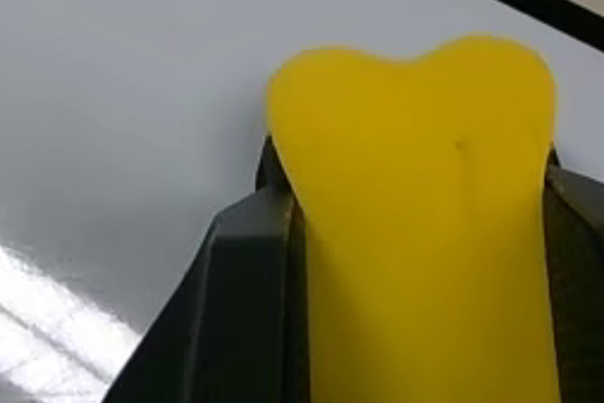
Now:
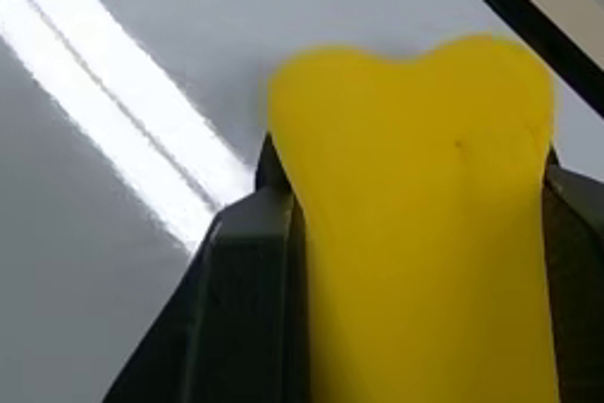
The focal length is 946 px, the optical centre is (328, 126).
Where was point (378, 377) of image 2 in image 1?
moved
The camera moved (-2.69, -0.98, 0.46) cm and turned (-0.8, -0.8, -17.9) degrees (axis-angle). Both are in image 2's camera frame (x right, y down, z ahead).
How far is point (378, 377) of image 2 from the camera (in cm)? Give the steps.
Same point in image 1: it moved, so can't triangulate
Depth by eye ≈ 8.7 cm
